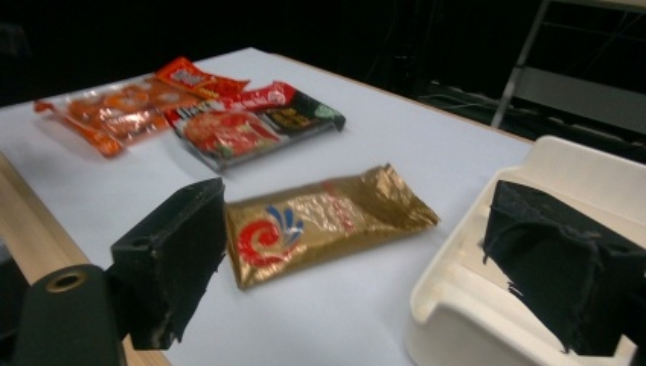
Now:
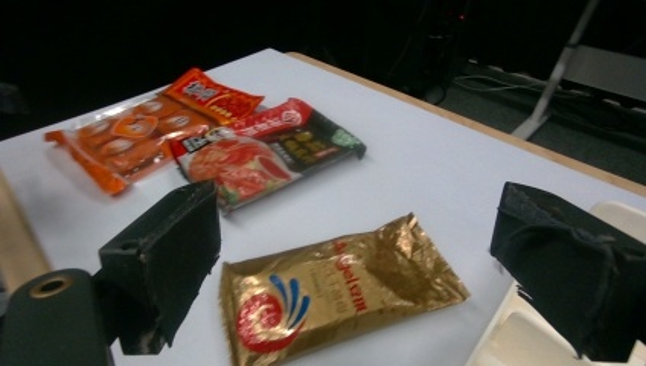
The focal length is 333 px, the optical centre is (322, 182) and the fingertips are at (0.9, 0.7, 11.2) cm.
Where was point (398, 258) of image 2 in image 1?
[378, 197]
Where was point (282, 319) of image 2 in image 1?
[279, 239]
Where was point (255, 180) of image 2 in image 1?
[247, 139]
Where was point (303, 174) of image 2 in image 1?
[290, 137]
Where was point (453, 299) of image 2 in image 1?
[426, 224]
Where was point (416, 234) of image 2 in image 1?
[393, 179]
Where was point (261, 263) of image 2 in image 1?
[257, 199]
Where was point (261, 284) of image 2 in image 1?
[258, 214]
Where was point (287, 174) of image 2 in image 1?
[275, 137]
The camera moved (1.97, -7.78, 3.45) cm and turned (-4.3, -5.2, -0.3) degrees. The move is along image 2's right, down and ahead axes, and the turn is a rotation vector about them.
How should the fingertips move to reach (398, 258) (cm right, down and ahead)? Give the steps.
Match in image 1: (378, 197)
Lens distortion: small
With the camera's turn undone = (378, 197) rotated by (4.3, 5.2, 0.3) degrees = (410, 172)
Disparity in y = 172 - 258 = -86 px
Pixels from centre = 172 - 182 = -10 px
Depth = (focal length * move down - pixels from centre * move ahead) / disparity = (333 * (-7.78) - (-10) * 3.45) / (-86) = (-2590.74 - (-34.5)) / (-86) = -2556.24 / (-86) = 29.7 cm
Right of the camera = (x - centre x) * depth / focal length = (398 - 322) * 29.7 / 333 = 6.8 cm
Down from the camera = (y - centre y) * depth / focal length = (258 - 182) * 29.7 / 333 = 6.8 cm
Offset = (right, down, depth) - fingertips = (6.8, 6.8, 29.7) - (0.9, 0.7, 11.2) = (5.9, 6.1, 18.5) cm
Between the fingers? no
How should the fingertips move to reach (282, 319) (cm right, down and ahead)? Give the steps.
Match in image 1: (279, 239)
Lens distortion: small
With the camera's turn undone = (279, 239) rotated by (4.3, 5.2, 0.3) degrees = (310, 213)
Disparity in y = 213 - 319 = -106 px
Pixels from centre = 213 - 182 = 31 px
Depth = (focal length * move down - pixels from centre * move ahead) / disparity = (333 * (-7.78) - 31 * 3.45) / (-106) = (-2590.74 - 106.95) / (-106) = -2697.69 / (-106) = 25.4 cm
Right of the camera = (x - centre x) * depth / focal length = (282 - 322) * 25.4 / 333 = -3.1 cm
Down from the camera = (y - centre y) * depth / focal length = (319 - 182) * 25.4 / 333 = 10.4 cm
Offset = (right, down, depth) - fingertips = (-3.1, 10.4, 25.4) - (0.9, 0.7, 11.2) = (-4.0, 9.7, 14.2) cm
Between the fingers? no
